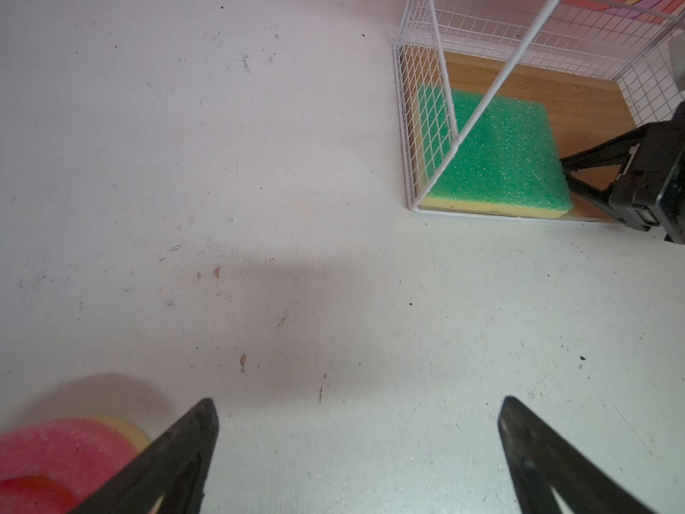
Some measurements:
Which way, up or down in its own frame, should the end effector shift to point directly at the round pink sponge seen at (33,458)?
Down
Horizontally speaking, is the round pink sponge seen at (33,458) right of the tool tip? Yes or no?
No
